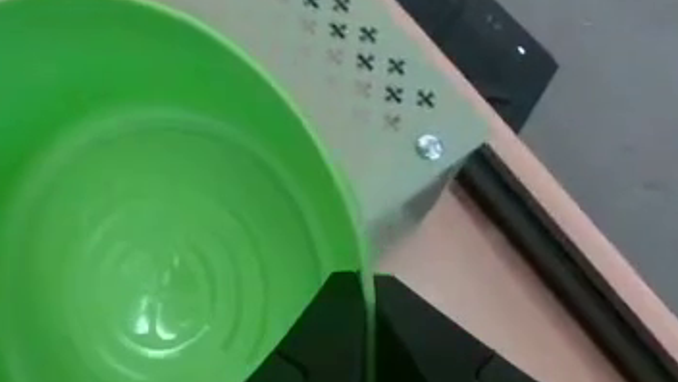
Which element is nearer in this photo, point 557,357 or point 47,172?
point 47,172

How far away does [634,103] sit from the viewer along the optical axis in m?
1.299

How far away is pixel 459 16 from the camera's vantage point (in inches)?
31.35

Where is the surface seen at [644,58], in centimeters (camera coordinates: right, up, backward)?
(63.1, 27.4, -133.3)

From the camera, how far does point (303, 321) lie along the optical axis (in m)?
0.085

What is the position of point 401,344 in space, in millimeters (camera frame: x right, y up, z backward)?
(8, -19, -79)

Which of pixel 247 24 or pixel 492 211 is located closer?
pixel 247 24

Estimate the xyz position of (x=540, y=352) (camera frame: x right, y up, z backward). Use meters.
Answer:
(0.105, -0.084, -0.334)

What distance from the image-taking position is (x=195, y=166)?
146 millimetres

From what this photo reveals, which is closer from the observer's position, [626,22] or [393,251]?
[393,251]

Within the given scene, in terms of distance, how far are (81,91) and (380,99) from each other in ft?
0.380

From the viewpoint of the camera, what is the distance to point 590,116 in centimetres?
128.3

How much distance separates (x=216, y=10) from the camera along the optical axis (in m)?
0.236

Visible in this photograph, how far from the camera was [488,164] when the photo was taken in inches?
13.75

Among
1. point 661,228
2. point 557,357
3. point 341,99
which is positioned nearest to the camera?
point 341,99

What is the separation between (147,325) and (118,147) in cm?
4.3

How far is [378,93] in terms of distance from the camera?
0.228m

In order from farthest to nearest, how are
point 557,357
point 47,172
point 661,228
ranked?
point 661,228
point 557,357
point 47,172

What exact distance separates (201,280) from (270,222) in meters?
0.022

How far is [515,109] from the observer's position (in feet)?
2.507

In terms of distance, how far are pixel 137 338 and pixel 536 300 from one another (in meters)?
0.249

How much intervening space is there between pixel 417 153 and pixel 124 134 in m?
0.109

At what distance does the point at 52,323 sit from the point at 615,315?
0.932 feet
